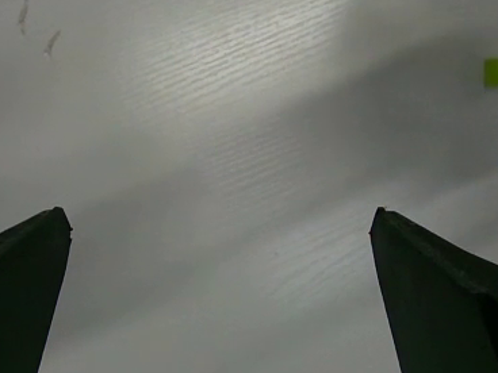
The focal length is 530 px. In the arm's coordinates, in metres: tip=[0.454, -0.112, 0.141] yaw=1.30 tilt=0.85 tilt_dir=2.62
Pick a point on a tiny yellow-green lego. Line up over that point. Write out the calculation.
Tiny yellow-green lego: at (497, 68)
Spot straight below the gripper: (161, 180)
Error right in the picture ≈ 0.201 m
Error up in the picture ≈ 0.060 m
Picture right, in the arm's axes = (cos(yaw), sin(yaw)) = (cos(1.30), sin(1.30)) = (0.267, 0.964)
Picture up, in the arm's axes = (-sin(yaw), cos(yaw)) = (-0.964, 0.267)
Move = error right × picture right + error up × picture up = 0.201 × (0.267, 0.964) + 0.060 × (-0.964, 0.267) = (-0.004, 0.210) m
Goal = tip + move = (0.454, -0.112) + (-0.004, 0.210) = (0.450, 0.098) m
Distance to move = √((-0.004)² + 0.210²) = 0.210 m
Already lined up (within 0.02 m)? 0.210 ≥ 0.02, so no
